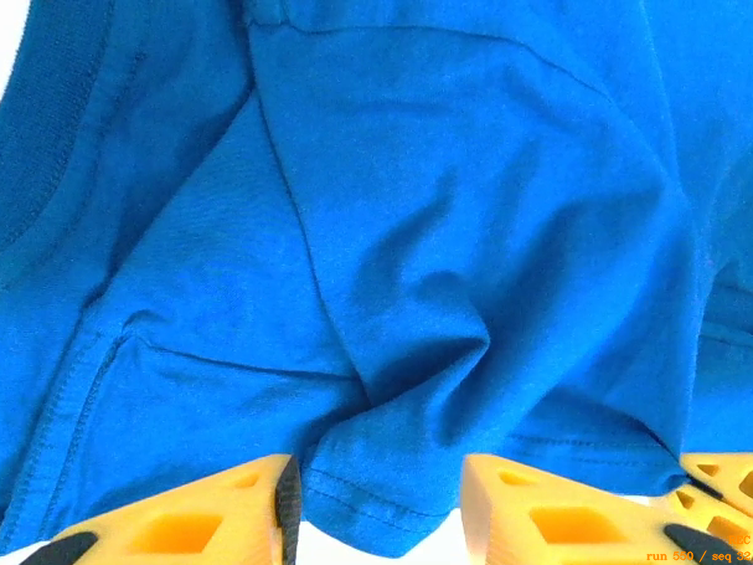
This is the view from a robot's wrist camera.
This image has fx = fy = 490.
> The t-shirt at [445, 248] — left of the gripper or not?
no
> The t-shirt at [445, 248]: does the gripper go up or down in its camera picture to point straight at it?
Head up to aim at the t-shirt at [445, 248].
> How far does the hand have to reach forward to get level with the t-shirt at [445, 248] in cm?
9.3 centimetres or so.
